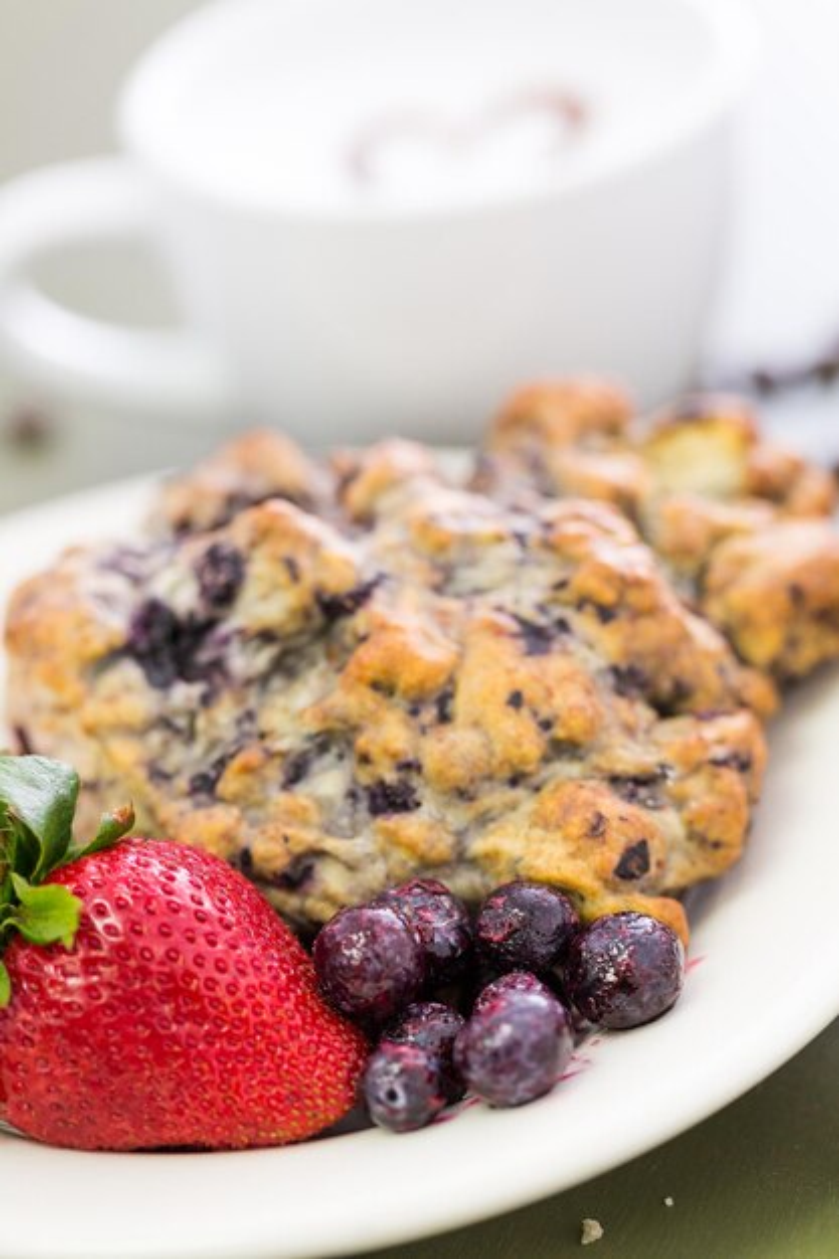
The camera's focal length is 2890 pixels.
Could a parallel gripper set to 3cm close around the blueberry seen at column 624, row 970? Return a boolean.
True
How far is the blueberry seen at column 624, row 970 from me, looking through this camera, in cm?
Roughly 34.1cm
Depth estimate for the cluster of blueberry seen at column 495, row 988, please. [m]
Roughly 0.337m
